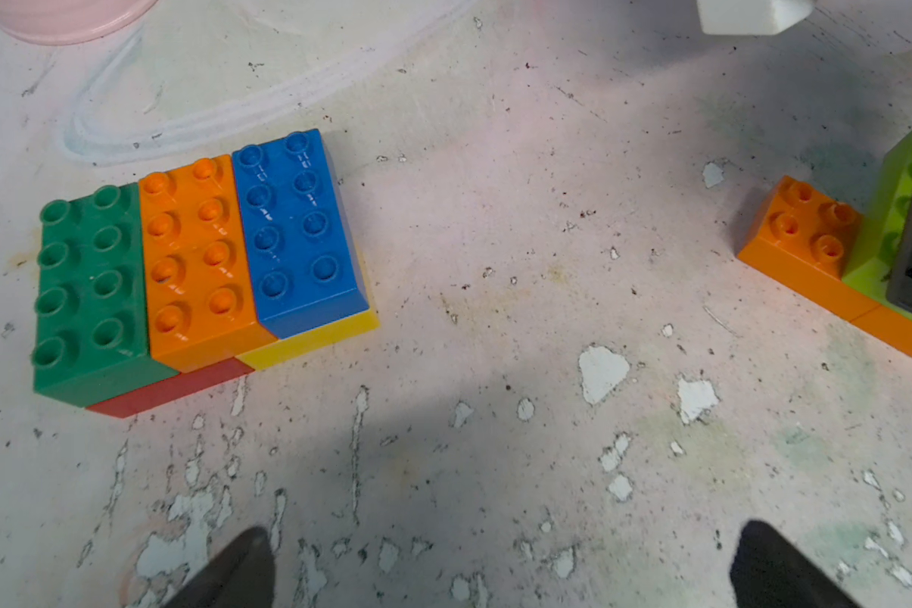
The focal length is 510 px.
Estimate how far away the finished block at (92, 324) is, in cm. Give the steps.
True size ≈ 6.4 cm
Endpoints: (67, 200), (108, 399)
Apparent size = √((108 - 67)² + (399 - 200)²) = 203 px
Distance from the camera = focal length · true size / apparent size = 510 · 6.4 / 203 = 16.1 cm
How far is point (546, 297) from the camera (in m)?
0.202
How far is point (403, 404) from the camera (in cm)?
18.6
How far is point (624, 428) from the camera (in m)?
0.183
